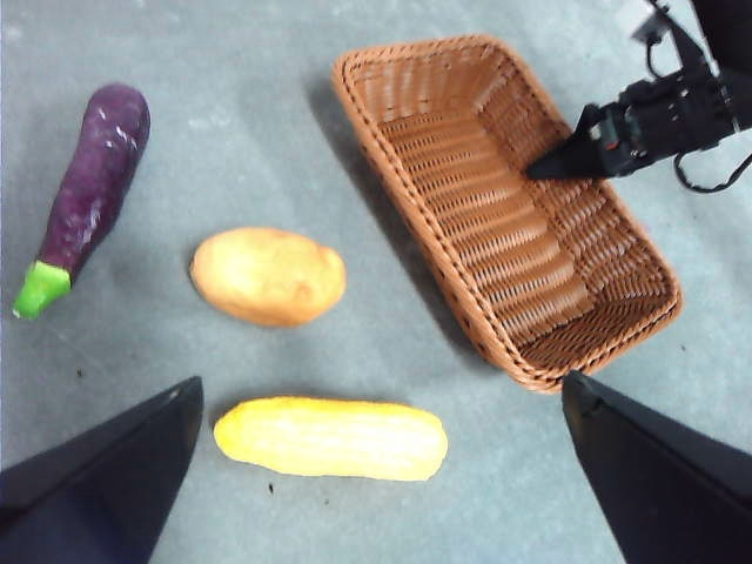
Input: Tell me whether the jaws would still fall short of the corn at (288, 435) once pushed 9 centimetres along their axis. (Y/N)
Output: Y.
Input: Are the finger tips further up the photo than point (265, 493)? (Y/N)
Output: Y.
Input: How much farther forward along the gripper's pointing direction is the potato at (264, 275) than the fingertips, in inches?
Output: 6.9 inches.
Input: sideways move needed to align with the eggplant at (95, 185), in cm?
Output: Left 17.2 centimetres.
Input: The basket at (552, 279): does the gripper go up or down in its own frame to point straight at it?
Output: Down.
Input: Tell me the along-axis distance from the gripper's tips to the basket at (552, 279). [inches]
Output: 12.4 inches.
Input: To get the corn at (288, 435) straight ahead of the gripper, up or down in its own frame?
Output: Down.
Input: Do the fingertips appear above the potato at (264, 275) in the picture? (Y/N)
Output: N.
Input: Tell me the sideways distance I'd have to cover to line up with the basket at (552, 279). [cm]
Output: Right 14.4 centimetres.
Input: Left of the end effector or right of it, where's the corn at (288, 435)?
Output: Left.
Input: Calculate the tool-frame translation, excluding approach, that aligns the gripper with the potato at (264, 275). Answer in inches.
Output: Left 2.7 inches / down 1.3 inches.
